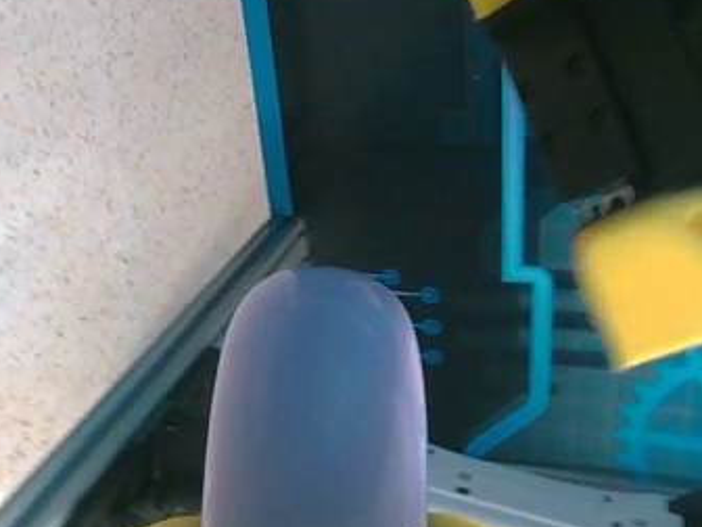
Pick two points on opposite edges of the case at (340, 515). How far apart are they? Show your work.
True size ≈ 2.0 cm
Edges: (201, 515), (427, 515)
Size in pixels = 427 - 201 = 226 px
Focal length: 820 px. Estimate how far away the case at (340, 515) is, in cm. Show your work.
Distance from the camera = focal length · true size / size in pixels = 820 · 2.0 / 226 = 7.3 cm
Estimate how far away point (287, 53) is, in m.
0.739
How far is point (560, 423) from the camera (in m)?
0.820
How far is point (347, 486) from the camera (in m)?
0.066
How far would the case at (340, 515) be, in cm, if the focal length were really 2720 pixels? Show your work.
Distance from the camera = focal length · true size / size in pixels = 2720 · 2.0 / 226 = 24.1 cm
